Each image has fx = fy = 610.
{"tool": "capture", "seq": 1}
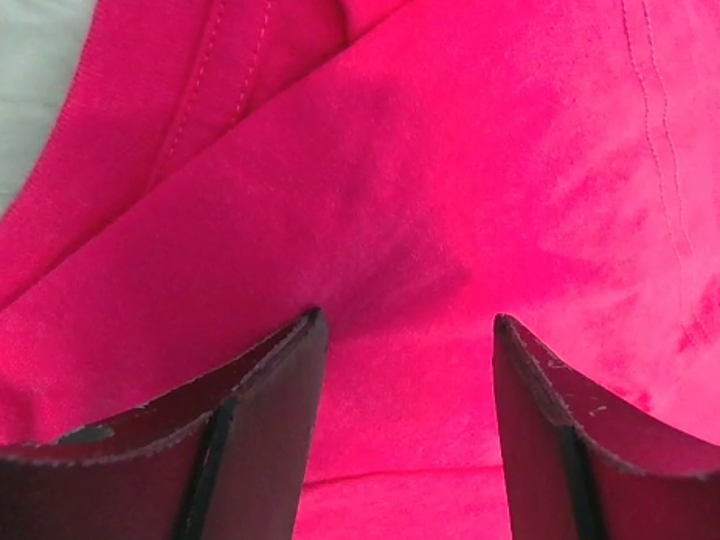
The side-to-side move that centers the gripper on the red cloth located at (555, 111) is 3.8 centimetres to the right.
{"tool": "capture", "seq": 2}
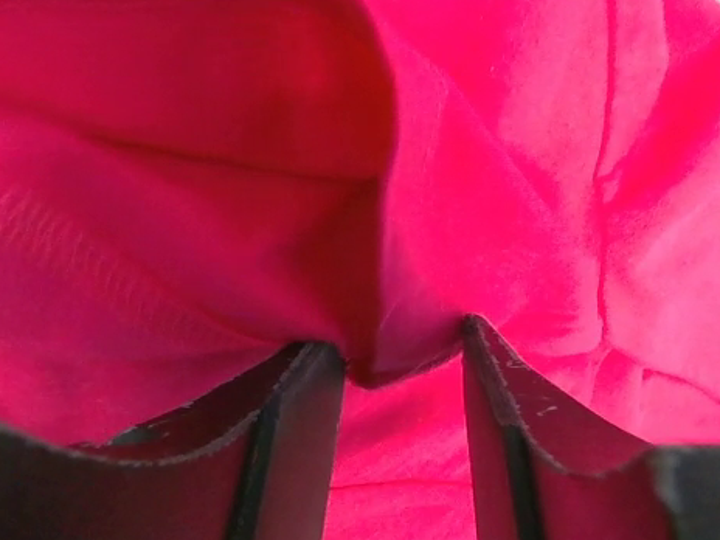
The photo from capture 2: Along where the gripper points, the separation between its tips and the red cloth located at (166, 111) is 0.9 centimetres.
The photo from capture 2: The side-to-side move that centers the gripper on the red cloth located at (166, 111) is 4.2 centimetres to the left.
